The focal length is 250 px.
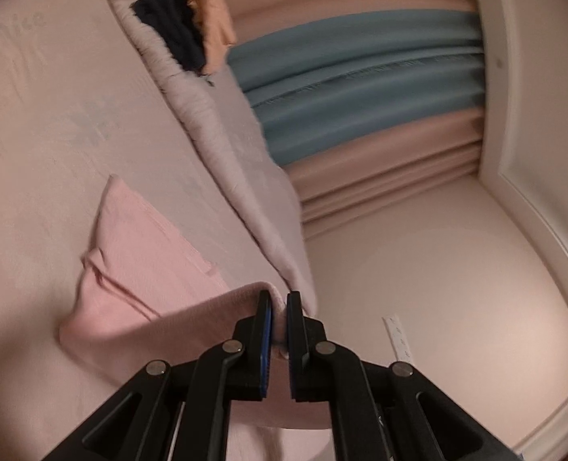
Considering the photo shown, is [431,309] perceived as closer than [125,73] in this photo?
No

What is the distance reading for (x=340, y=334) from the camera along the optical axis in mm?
1332

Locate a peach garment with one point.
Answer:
[219, 17]

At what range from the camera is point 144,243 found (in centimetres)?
26.3

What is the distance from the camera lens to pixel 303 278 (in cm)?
94.7

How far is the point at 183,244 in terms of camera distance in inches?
13.56

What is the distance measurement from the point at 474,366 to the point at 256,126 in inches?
69.28

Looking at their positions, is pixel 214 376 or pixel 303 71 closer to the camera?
pixel 214 376

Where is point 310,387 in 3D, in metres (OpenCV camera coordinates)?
(0.008, 0.045, 0.061)

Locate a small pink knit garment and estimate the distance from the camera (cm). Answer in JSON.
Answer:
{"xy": [142, 255], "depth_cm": 25.3}

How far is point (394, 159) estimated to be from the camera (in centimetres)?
138.9

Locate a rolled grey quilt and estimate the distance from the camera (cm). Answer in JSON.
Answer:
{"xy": [219, 126], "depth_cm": 53.6}

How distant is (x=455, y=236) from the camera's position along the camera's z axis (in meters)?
1.43

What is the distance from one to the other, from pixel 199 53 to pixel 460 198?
1905 mm

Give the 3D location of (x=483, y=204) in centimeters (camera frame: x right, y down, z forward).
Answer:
(153.0, -21.4, 146.6)

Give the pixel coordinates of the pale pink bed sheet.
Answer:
[33, 142]

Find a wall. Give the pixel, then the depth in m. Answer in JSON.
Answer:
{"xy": [445, 287], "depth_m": 1.287}

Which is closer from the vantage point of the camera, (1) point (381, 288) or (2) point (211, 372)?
(2) point (211, 372)

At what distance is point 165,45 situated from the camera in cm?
36.8

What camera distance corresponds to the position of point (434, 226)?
4.957 ft

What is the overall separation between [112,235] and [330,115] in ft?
4.02

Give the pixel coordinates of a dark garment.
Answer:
(174,33)

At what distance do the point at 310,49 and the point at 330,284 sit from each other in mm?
1315
